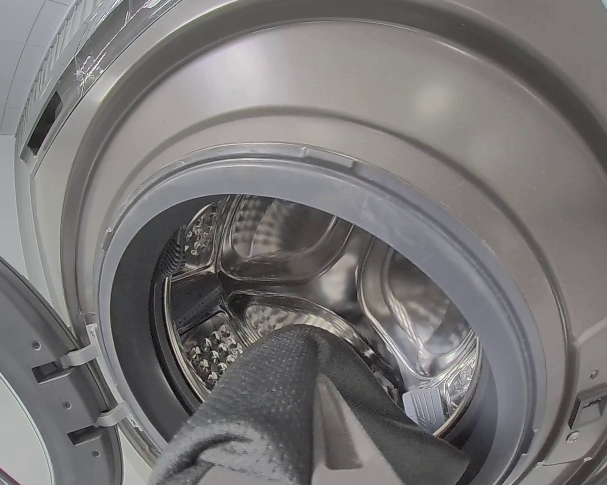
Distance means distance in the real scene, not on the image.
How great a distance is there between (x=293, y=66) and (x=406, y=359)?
0.440m

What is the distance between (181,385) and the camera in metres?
0.246

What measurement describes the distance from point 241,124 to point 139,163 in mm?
82

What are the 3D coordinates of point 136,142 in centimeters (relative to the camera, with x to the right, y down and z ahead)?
(-10.7, -6.4, 13.4)

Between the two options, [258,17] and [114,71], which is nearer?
[258,17]

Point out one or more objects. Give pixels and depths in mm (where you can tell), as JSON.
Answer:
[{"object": "dark garment", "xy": [256, 420]}, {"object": "bare steel drum", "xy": [295, 258], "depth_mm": 424}]

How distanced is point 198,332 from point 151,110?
417mm

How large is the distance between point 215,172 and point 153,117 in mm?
69

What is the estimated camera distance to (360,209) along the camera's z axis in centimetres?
8.9

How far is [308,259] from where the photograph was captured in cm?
41.1

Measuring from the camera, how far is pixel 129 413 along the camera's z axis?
203 millimetres

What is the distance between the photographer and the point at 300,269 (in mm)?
418

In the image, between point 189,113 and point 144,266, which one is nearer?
point 189,113

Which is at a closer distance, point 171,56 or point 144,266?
point 171,56

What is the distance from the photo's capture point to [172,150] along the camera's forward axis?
4.93 inches

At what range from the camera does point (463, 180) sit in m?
0.080

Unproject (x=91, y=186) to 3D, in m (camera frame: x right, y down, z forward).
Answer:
(-0.170, -0.046, 0.159)

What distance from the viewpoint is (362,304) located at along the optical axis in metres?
0.383
